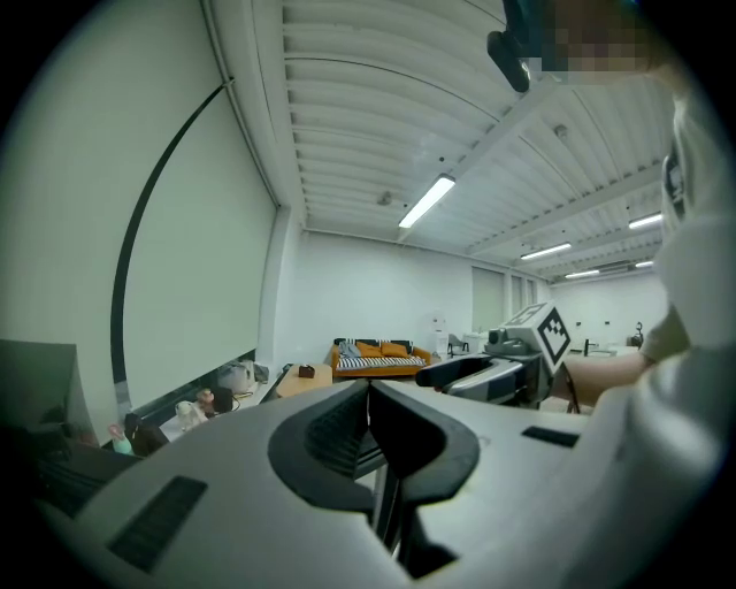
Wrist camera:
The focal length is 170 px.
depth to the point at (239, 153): 1.047 m
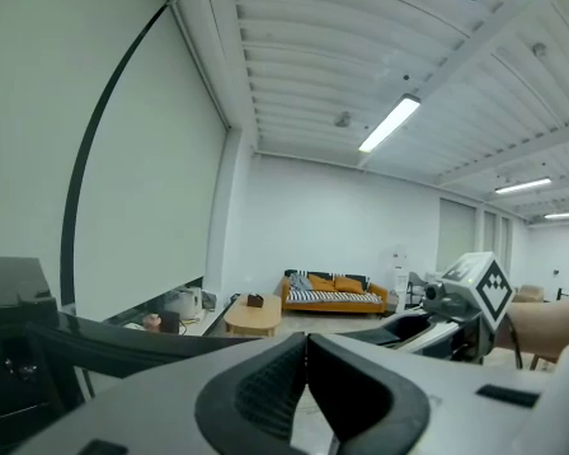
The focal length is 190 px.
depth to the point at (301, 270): 3.561 m
